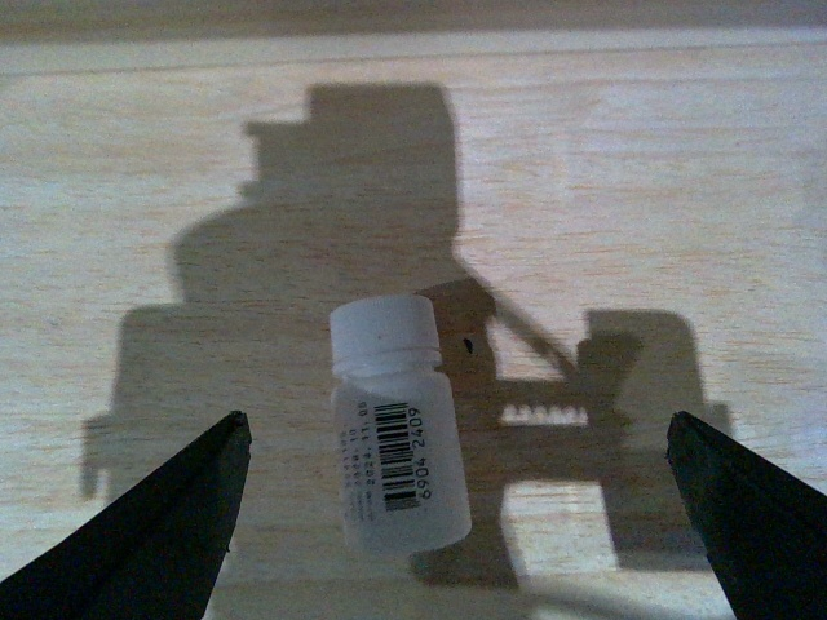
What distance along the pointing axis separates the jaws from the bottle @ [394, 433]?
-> 7 millimetres
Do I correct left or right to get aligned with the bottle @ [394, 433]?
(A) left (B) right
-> (A) left
